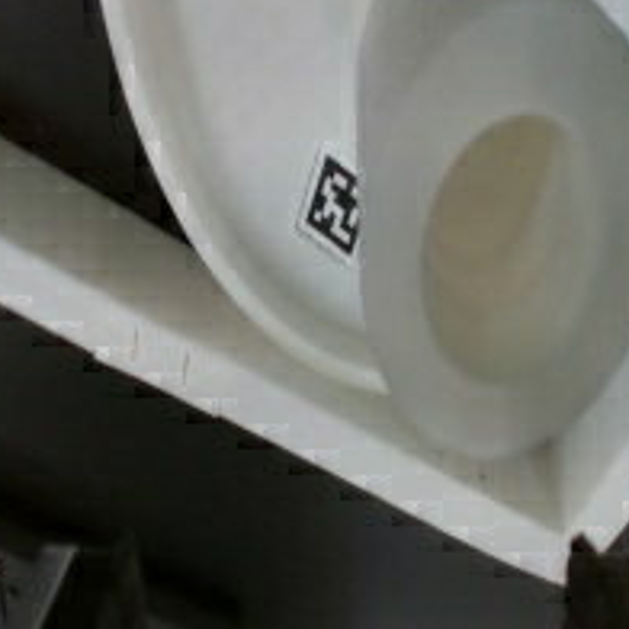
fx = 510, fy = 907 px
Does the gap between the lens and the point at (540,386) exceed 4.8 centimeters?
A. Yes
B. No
A
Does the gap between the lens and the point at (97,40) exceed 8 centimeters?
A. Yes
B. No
A
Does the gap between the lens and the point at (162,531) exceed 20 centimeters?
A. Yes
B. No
A
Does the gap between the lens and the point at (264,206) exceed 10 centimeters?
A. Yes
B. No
A
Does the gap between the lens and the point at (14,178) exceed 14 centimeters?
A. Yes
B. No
A
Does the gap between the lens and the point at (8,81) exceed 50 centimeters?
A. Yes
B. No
B
